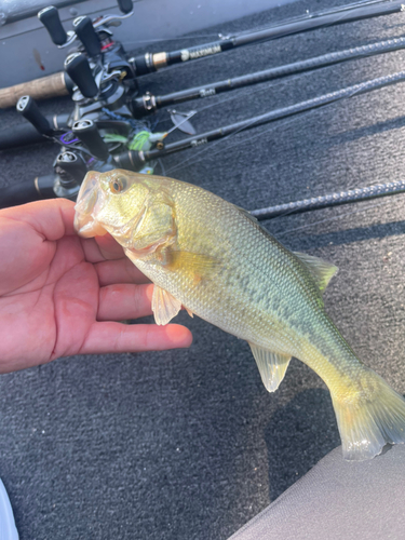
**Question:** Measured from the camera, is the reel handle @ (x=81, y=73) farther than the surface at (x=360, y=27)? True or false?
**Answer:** False

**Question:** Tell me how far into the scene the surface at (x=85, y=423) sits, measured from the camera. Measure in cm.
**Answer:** ~35.9 cm

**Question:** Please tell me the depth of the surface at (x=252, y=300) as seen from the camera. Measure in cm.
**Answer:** ~25.2 cm

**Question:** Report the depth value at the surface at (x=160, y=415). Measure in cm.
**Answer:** ~35.5 cm

